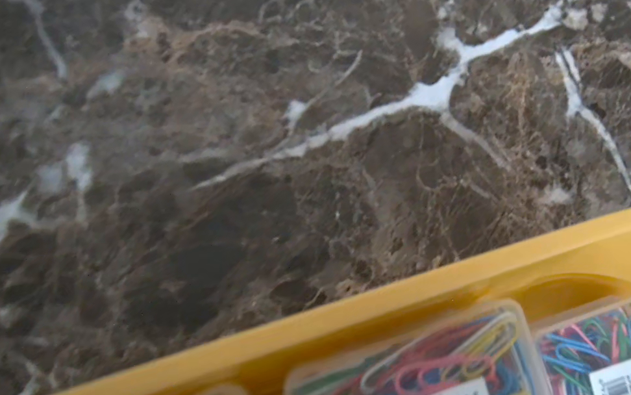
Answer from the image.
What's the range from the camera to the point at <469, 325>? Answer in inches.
Roughly 4.3 inches.
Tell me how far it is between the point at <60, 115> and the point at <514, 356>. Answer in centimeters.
About 17.3 centimeters.
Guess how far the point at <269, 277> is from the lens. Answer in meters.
The point at <269, 277> sits about 0.166 meters away.
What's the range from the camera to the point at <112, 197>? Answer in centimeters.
Somewhere near 17.6 centimeters.
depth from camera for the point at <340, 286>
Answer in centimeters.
16.5 centimeters from the camera.
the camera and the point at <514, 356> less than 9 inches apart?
yes
